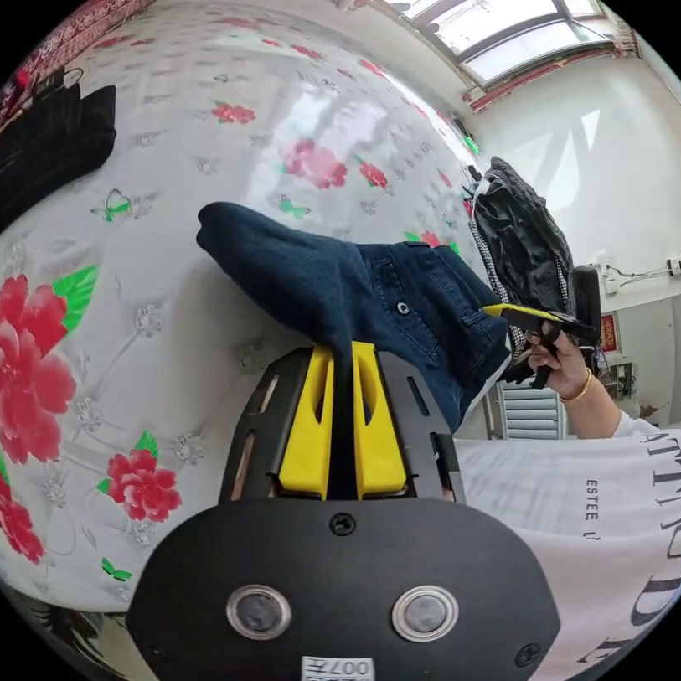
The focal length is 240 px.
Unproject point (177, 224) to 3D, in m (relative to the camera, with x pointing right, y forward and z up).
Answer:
(-0.211, 0.241, 0.150)

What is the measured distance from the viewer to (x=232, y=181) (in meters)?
0.293

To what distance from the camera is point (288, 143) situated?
1.211ft

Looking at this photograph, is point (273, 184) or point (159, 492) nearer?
point (159, 492)

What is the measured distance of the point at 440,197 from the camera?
69.1cm

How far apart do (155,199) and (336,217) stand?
298mm

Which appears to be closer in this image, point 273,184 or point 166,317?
point 166,317

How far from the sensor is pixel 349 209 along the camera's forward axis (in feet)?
1.381

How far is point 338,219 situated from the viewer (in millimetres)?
399

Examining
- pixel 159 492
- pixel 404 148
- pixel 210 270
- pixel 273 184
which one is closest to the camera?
pixel 159 492

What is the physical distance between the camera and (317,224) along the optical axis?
0.369 m

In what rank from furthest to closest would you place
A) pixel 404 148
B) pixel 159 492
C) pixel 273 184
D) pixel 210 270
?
1. pixel 404 148
2. pixel 273 184
3. pixel 210 270
4. pixel 159 492

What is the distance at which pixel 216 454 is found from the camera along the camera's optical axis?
0.227 metres

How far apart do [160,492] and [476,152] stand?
2.641 meters

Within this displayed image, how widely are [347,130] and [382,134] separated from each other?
18.4 cm

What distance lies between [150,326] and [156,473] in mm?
161

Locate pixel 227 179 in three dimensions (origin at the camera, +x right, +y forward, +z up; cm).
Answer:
(-17.5, 28.9, 24.6)

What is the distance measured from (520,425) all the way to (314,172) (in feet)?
9.433

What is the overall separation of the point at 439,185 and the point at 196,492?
3.442 ft

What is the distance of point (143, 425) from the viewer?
189 millimetres

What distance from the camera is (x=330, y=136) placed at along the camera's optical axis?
0.443m

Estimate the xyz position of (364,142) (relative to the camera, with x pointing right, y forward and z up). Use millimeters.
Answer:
(63, 516, 547)

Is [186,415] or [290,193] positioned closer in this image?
[186,415]
